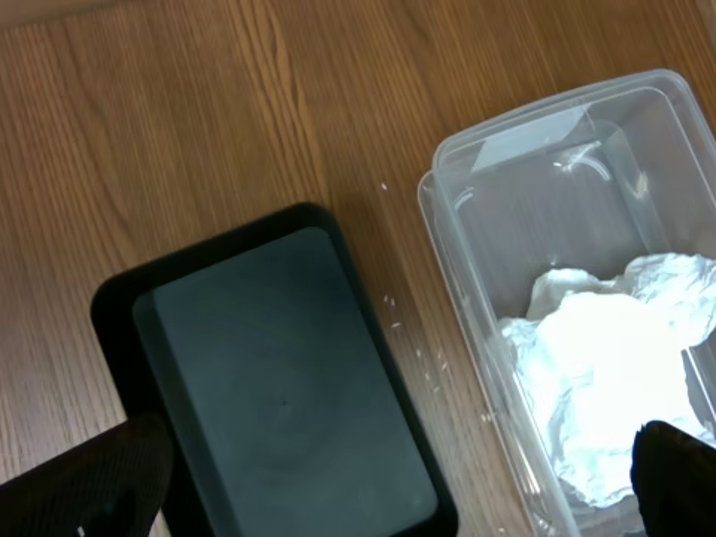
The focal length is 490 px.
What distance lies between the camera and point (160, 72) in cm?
43.0

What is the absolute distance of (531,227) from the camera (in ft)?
1.311

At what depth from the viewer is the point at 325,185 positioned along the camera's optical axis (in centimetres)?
41.3

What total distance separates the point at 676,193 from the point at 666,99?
2.80 inches

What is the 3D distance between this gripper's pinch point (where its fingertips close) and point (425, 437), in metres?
0.308

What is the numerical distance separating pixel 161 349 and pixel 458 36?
0.368m

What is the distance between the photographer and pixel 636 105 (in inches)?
13.42

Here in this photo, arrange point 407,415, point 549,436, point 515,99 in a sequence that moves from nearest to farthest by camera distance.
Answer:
point 549,436 < point 407,415 < point 515,99

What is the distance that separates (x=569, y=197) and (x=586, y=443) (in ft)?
0.659

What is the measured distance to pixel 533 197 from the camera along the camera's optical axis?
1.320 ft

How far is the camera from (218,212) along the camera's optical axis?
16.22 inches

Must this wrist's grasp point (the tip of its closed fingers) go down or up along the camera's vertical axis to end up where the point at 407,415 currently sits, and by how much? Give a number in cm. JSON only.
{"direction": "down", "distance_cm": 8.3}

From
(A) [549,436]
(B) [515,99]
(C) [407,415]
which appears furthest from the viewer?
(B) [515,99]

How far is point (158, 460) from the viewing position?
0.095 m

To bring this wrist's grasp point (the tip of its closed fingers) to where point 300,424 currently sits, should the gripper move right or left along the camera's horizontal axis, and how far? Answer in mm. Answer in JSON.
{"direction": "left", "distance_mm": 53}

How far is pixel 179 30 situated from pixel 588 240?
39.7 cm

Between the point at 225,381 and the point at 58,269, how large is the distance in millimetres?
161

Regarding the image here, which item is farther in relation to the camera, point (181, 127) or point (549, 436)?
point (181, 127)

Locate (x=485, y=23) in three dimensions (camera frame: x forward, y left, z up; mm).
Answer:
(431, -116, 223)

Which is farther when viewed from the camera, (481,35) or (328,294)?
(481,35)

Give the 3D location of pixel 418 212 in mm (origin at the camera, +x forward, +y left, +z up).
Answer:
(408, -52, 47)

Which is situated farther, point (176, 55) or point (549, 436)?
point (176, 55)

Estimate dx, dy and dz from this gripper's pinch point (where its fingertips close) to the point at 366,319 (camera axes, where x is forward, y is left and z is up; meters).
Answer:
(0.301, 0.001, -0.008)

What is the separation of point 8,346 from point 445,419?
34.7cm

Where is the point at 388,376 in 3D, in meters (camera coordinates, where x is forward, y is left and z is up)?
(0.389, -0.025, -0.087)

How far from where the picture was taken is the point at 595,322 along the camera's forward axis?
32.8 centimetres

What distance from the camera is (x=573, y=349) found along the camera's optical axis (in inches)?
13.00
